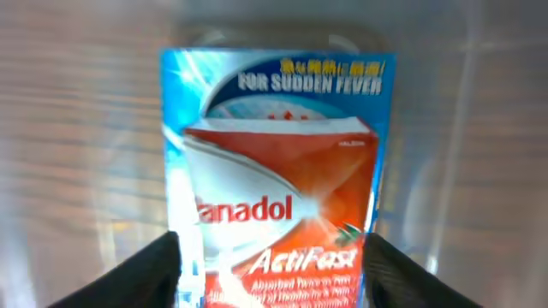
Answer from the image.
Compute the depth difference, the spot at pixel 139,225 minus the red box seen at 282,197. 6.9 cm.
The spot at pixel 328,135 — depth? 10.4 cm.
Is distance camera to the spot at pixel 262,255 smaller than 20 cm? Yes.
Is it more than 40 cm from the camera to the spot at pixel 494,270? No.
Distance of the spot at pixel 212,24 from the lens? 14.5 cm.
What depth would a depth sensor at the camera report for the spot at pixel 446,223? 17.3 cm.
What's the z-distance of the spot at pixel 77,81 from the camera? 15.3 cm.
